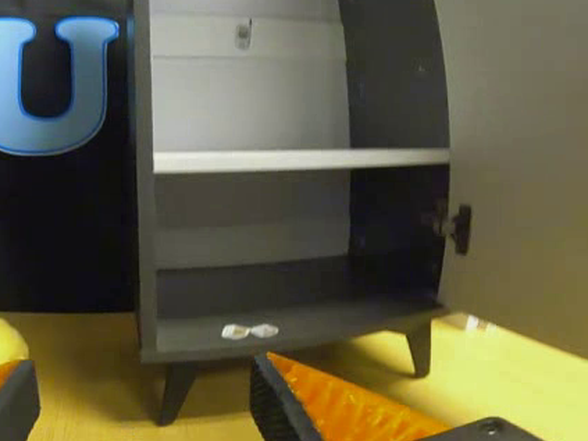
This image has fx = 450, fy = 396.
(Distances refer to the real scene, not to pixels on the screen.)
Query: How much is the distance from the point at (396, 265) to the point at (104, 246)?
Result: 53.5 cm
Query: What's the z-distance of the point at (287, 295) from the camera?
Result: 59.1 cm
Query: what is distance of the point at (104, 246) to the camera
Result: 80.0 cm
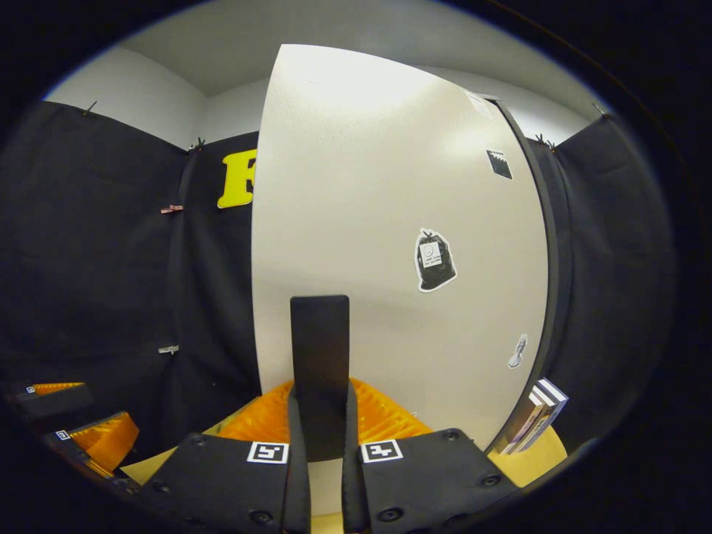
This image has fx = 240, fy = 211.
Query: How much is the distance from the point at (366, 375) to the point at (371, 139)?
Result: 18.1 cm
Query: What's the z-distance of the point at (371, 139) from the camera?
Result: 14.6 cm
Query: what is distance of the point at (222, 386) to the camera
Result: 79.4 cm
